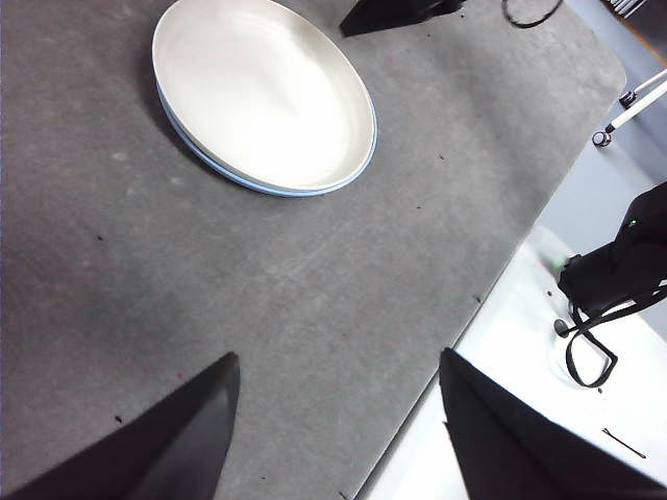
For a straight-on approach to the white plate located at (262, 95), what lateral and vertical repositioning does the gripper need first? Translate 2.9 inches left and 2.1 inches up.
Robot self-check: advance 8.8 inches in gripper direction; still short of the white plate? yes
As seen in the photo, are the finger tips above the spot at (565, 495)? Yes.
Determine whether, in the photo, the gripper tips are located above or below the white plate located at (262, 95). In the photo, the gripper tips are below the white plate located at (262, 95).
